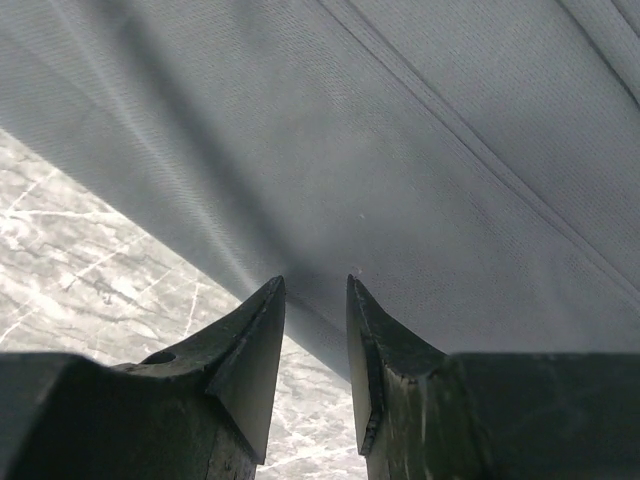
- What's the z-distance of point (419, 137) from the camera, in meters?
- Looks like 0.140m.
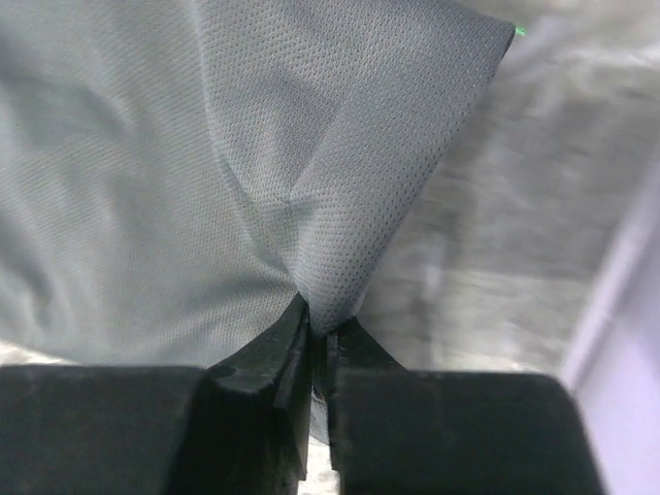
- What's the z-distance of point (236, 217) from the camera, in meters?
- Looks like 0.153m.
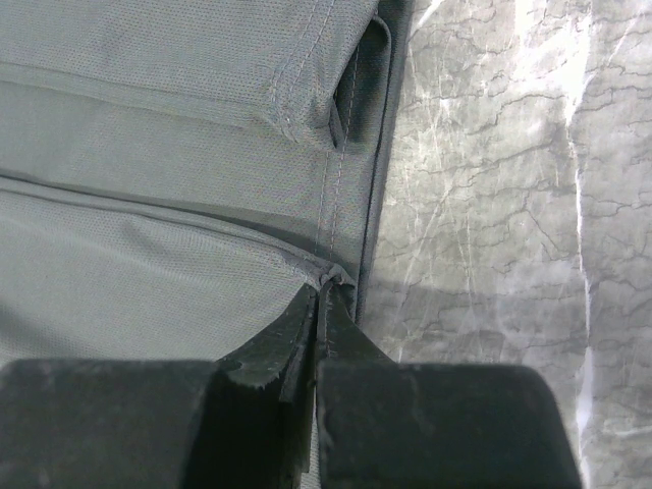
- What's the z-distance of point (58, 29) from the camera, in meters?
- Looks like 0.176m.
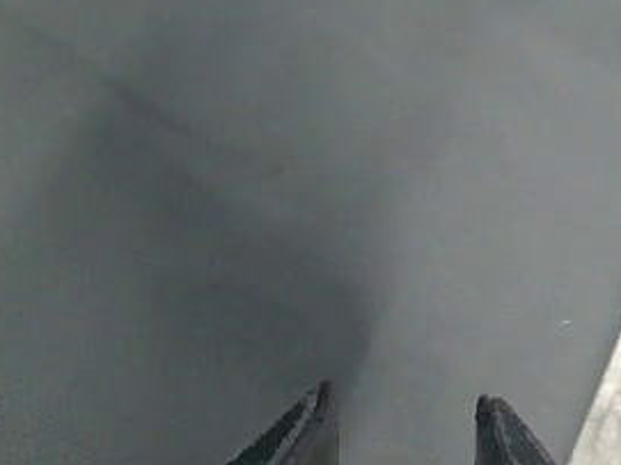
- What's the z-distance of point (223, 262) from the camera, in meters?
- Looks like 0.188m.
